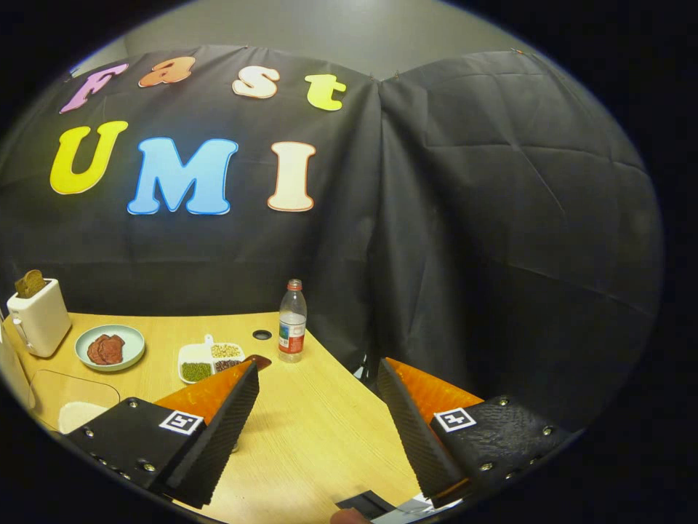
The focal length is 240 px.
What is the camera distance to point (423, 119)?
0.704 metres

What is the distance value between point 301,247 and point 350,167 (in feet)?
1.311

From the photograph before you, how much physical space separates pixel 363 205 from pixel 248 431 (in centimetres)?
83.5

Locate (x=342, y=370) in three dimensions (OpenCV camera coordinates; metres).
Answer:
(-0.009, 0.283, 0.484)

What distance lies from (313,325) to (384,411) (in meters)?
0.551

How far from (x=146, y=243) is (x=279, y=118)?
68.3cm

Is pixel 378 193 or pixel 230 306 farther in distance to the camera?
pixel 378 193

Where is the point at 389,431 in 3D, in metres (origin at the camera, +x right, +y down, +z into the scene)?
(0.085, 0.331, 0.302)

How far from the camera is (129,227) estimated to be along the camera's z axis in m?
0.478

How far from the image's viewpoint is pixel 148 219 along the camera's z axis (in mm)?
514

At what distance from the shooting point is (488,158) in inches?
20.93

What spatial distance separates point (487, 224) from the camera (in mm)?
563

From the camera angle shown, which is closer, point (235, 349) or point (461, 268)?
point (235, 349)

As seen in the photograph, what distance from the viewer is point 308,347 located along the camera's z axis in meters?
0.569

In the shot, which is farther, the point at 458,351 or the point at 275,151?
the point at 275,151

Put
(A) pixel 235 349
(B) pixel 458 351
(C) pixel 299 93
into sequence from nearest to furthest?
(A) pixel 235 349
(B) pixel 458 351
(C) pixel 299 93

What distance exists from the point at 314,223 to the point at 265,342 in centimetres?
50.1

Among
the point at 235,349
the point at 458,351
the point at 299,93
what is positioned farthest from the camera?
the point at 299,93

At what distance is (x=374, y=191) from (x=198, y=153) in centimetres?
65.1

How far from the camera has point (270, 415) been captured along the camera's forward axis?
1.003 feet

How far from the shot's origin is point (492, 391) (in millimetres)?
502

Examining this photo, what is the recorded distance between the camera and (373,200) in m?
0.852

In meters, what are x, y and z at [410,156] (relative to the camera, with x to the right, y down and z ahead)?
(0.243, -0.443, 0.776)
